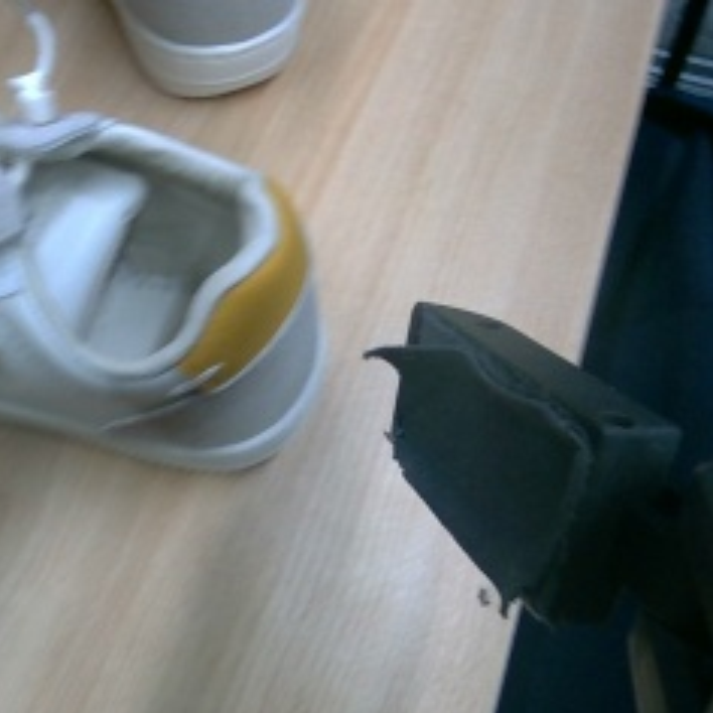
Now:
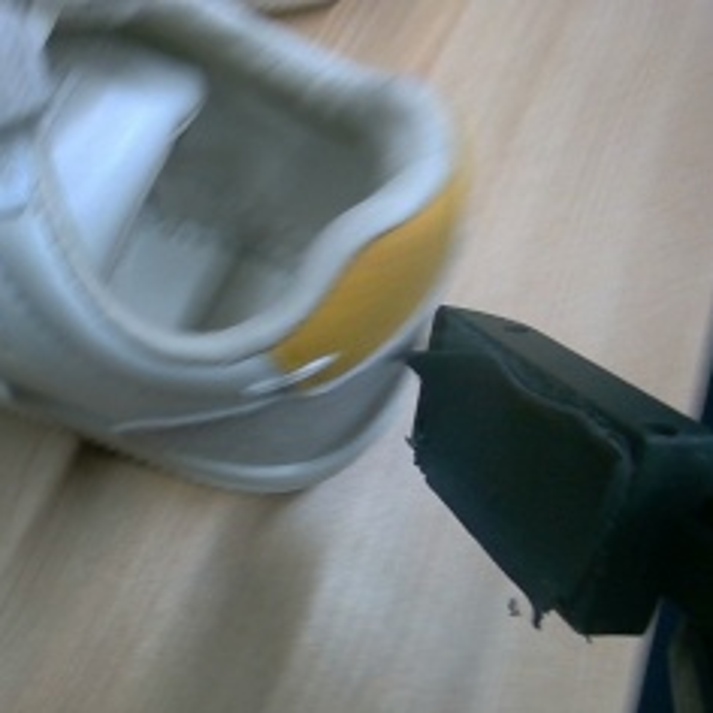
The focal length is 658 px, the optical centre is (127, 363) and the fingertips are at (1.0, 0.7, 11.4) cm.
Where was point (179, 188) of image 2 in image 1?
[145, 252]
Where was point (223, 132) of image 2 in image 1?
[169, 211]
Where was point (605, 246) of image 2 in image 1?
[501, 253]
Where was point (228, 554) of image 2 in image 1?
[204, 522]
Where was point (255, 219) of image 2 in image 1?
[202, 267]
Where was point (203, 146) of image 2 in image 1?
[158, 221]
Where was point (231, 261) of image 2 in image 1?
[186, 299]
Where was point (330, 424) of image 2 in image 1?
[253, 411]
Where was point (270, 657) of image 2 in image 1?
[247, 617]
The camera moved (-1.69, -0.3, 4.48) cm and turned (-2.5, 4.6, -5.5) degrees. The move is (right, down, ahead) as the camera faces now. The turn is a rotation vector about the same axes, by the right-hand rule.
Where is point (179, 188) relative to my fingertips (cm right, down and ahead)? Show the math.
In image 1: (145, 252)
Lens distortion: small
Corrected for the turn = (145, 252) rotated by (2.5, -4.6, 5.5) degrees = (104, 222)
Disparity in x = 104 - 179 = -75 px
Pixels from centre = 104 - 127 = -23 px
Depth = (focal length * move right - pixels from centre * move ahead) / disparity = (658 * (-1.69) - (-23) * 4.48) / (-75) = (-1112.02 - (-103.04)) / (-75) = -1008.98 / (-75) = 13.5 cm
Right of the camera = (x - centre x) * depth / focal length = (179 - 127) * 13.5 / 658 = 1.1 cm
Down from the camera = (y - centre y) * depth / focal length = (188 - 363) * 13.5 / 658 = -3.6 cm
From the fingertips = (right, down, depth) - fingertips = (1.1, -3.6, 13.5) - (1.0, 0.7, 11.4) = (0.1, -4.3, 2.1) cm
Between the fingers? no
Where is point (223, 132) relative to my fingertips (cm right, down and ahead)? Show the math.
In image 1: (169, 211)
Lens distortion: small
Corrected for the turn = (169, 211) rotated by (2.5, -4.6, 5.5) degrees = (132, 183)
Disparity in x = 132 - 223 = -91 px
Pixels from centre = 132 - 127 = 5 px
Depth = (focal length * move right - pixels from centre * move ahead) / disparity = (658 * (-1.69) - 5 * 4.48) / (-91) = (-1112.02 - 22.4) / (-91) = -1134.42 / (-91) = 12.5 cm
Right of the camera = (x - centre x) * depth / focal length = (223 - 127) * 12.5 / 658 = 1.8 cm
Down from the camera = (y - centre y) * depth / focal length = (132 - 363) * 12.5 / 658 = -4.4 cm
From the fingertips = (right, down, depth) - fingertips = (1.8, -4.4, 12.5) - (1.0, 0.7, 11.4) = (0.8, -5.1, 1.1) cm
Between the fingers? no
